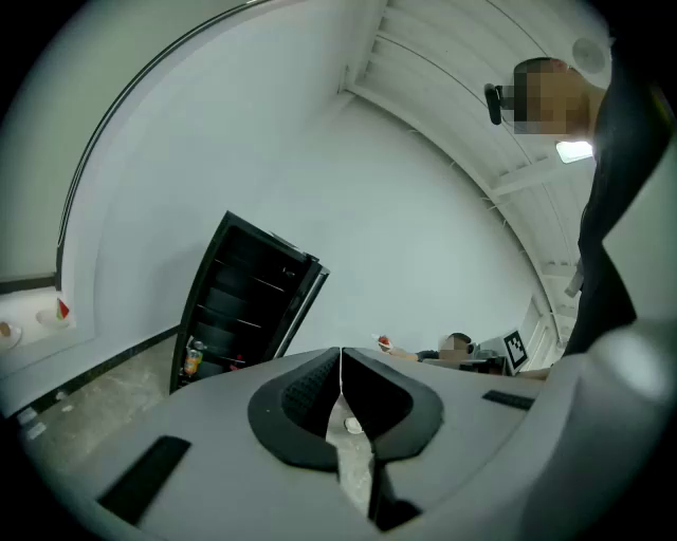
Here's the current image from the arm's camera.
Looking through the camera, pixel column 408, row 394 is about 0.05 m away.
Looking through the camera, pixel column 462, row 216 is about 1.42 m away.
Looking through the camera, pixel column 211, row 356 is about 0.69 m away.
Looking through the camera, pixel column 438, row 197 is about 1.35 m away.
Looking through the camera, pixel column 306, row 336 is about 1.13 m away.
